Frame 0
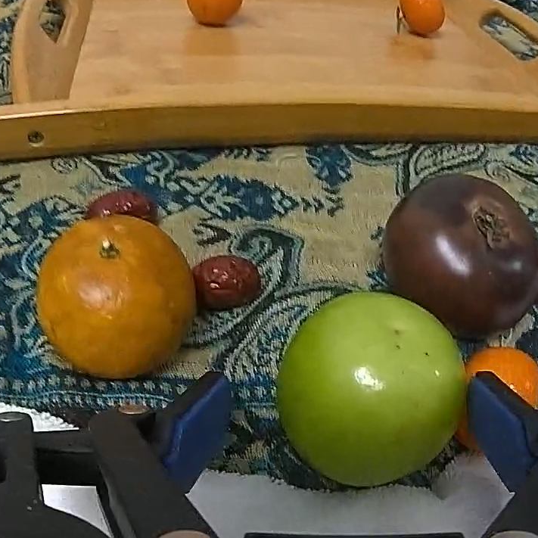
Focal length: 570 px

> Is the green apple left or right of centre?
right
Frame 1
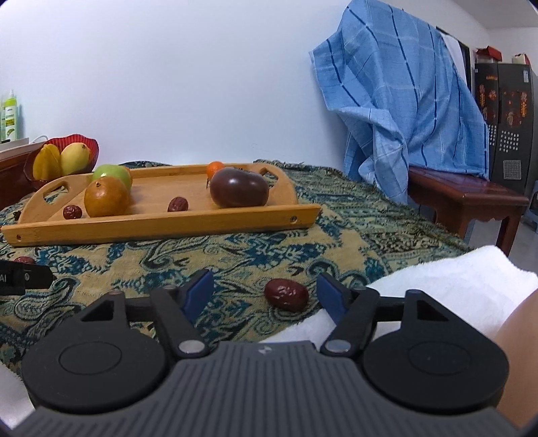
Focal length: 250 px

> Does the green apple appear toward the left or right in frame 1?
left
